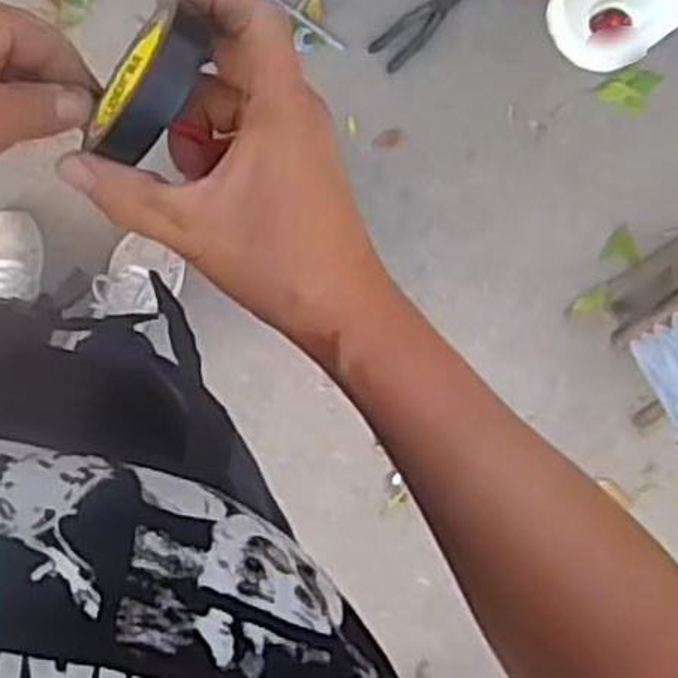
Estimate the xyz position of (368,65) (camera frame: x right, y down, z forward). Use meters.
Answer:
(0.044, -0.398, 1.358)

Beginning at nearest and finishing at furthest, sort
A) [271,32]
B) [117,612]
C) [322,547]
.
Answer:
[117,612], [271,32], [322,547]

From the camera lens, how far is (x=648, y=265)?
1514mm

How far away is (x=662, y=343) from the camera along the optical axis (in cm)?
140.0

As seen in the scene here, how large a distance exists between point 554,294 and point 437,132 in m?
0.307

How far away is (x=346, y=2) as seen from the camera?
1.345 metres

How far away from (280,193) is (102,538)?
0.454 feet

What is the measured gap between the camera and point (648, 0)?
1055 millimetres

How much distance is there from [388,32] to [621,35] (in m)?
0.376

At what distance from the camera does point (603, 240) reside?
150.5cm

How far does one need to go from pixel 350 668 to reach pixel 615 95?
4.383 feet

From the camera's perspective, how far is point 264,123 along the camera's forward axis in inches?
12.82

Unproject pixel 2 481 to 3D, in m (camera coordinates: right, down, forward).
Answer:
(-0.087, 0.036, 0.244)

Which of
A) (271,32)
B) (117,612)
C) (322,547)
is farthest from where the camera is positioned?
(322,547)

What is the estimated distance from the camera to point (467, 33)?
54.60 inches

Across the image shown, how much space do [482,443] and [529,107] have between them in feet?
3.796

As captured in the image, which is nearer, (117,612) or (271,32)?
(117,612)

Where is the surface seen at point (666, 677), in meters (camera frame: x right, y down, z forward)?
(0.115, 0.118, 0.385)

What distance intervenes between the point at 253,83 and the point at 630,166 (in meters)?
1.264

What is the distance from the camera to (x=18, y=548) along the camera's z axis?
0.746ft

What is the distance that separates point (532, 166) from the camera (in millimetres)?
1460
